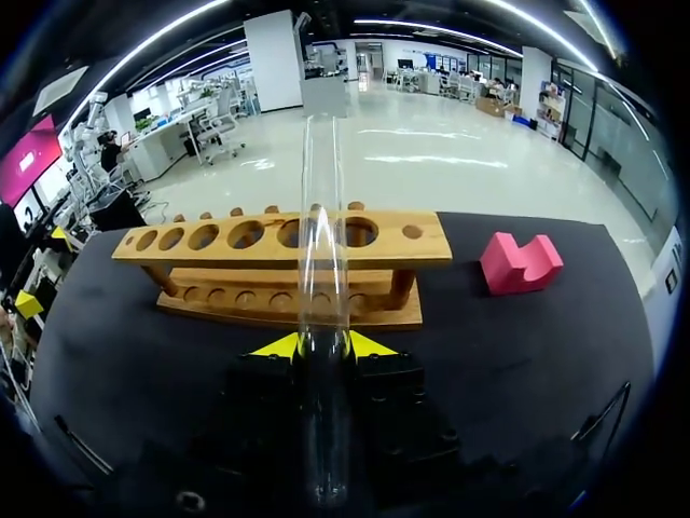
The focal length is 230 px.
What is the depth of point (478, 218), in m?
0.232
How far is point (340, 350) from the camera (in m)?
0.088
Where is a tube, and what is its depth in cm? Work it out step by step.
Position in the image: (325, 317)
Edges: (300, 311), (347, 311)
Size in the image = 347 - 300 = 47 px
Real size ≈ 1.9 cm
Depth = focal length · real size / size in the image = 230 · 1.9 / 47 = 9.3 cm
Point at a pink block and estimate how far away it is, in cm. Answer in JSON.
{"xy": [513, 269], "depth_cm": 13.8}
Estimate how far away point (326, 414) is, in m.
0.077
